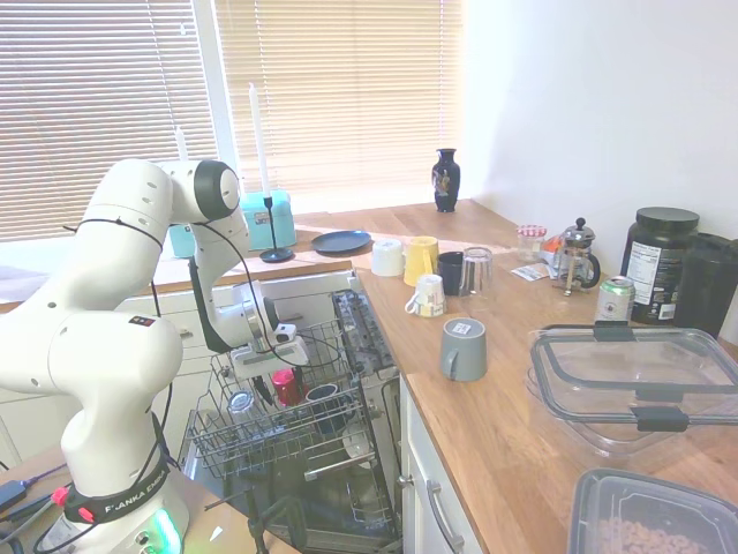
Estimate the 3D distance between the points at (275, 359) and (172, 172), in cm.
59.9
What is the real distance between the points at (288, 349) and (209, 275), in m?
0.335
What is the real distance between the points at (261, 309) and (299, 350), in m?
0.184
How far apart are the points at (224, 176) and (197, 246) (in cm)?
23.0
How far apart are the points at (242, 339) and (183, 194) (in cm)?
42.3
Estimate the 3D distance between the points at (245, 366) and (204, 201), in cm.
58.7
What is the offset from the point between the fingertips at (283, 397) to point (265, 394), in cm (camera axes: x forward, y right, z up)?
-1.4, -4.5, 1.3
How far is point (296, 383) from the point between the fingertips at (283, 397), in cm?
6.6
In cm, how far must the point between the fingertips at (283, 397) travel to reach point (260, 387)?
7.0
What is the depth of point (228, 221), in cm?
88.4
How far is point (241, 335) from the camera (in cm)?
104.4
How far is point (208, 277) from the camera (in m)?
0.945
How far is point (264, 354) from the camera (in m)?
1.192
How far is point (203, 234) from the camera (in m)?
0.888
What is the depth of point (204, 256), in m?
0.919
